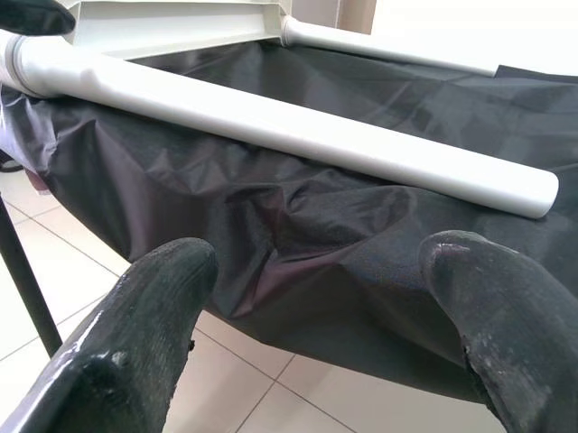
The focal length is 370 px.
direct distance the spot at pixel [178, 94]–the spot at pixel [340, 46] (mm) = 276
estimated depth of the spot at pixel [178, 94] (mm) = 233
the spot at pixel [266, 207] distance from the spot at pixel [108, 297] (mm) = 138
